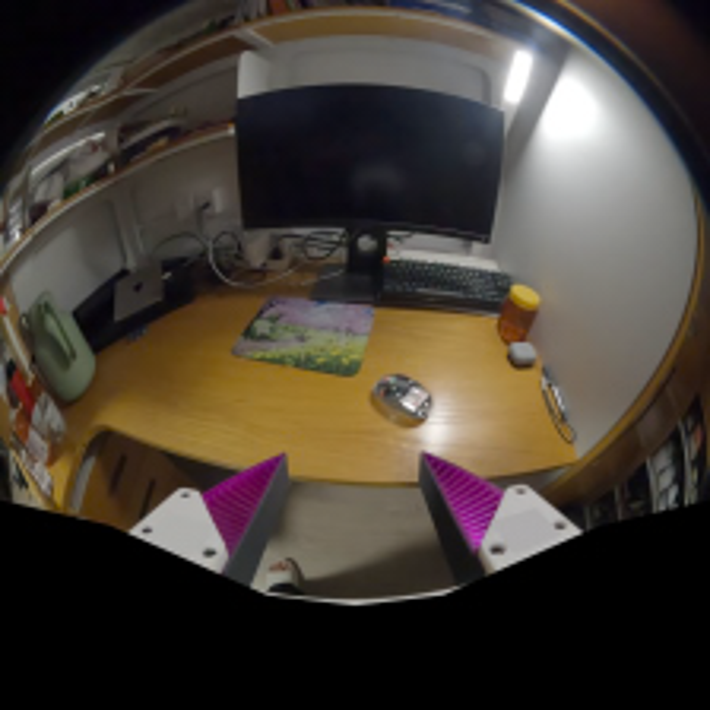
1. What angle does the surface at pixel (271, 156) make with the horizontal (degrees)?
88°.
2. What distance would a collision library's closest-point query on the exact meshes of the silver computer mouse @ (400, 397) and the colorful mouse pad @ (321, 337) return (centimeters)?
6 cm.
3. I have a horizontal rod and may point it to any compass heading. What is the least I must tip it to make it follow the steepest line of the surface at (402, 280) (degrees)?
13°.
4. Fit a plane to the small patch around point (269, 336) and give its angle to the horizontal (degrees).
2°.
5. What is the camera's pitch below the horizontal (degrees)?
45°.
